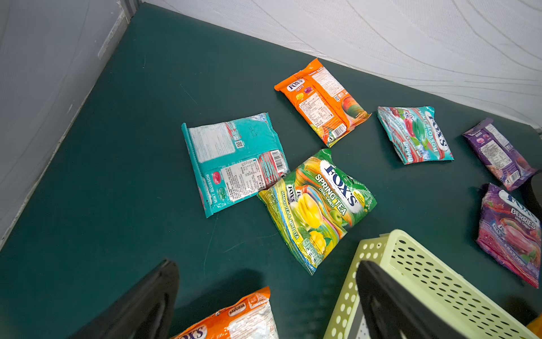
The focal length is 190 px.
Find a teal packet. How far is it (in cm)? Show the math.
Position in the image: (238, 159)
Opposite edges: (193, 170), (281, 146)
Size in pixels = √((281 - 193)² + (170 - 146)²) = 91 px
Physical size ≈ 14.6 cm
Distance from the camera = focal length · physical size / size in pixels = 190 · 14.6 / 91 = 30.5 cm
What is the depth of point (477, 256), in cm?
35.3
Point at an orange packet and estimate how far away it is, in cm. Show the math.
Position in the image: (328, 107)
Opposite edges: (296, 73), (350, 131)
Size in pixels = √((350 - 296)² + (131 - 73)²) = 79 px
Physical size ≈ 16.2 cm
Distance from the camera = focal length · physical size / size in pixels = 190 · 16.2 / 79 = 39.0 cm
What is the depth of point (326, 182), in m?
0.317
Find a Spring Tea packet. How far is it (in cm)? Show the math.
Position in the image: (319, 201)
Opposite edges: (282, 236), (348, 175)
Size in pixels = √((348 - 282)² + (236 - 175)²) = 90 px
Physical size ≈ 15.3 cm
Distance from the camera = focal length · physical size / size in pixels = 190 · 15.3 / 90 = 32.3 cm
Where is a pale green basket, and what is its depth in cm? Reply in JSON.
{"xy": [433, 283], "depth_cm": 27.5}
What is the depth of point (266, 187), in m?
0.300
